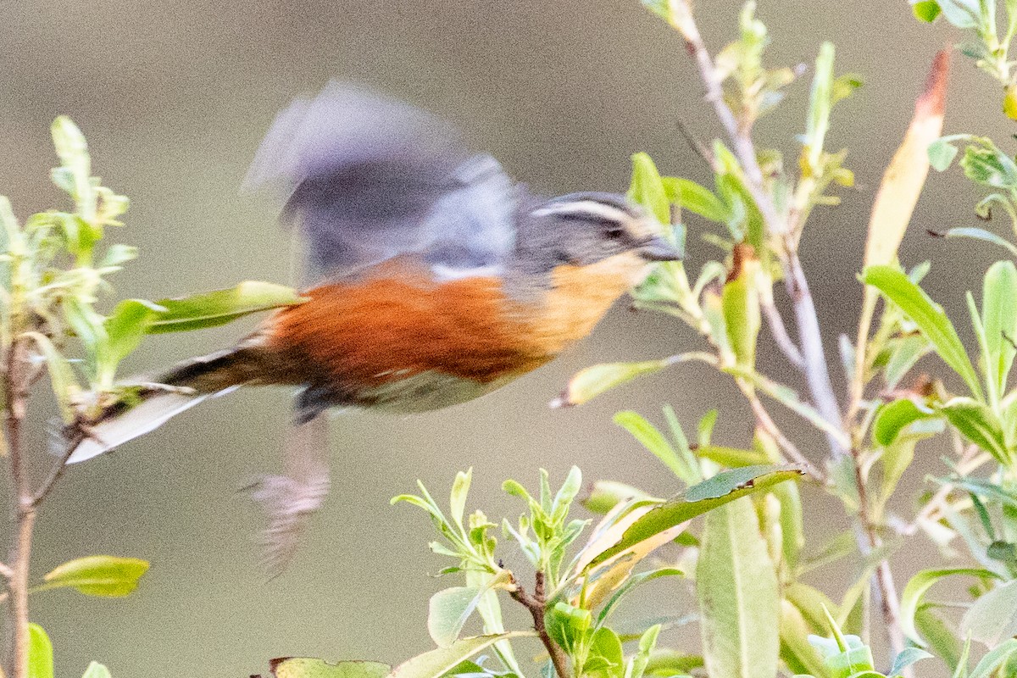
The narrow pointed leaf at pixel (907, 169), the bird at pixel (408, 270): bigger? The bird.
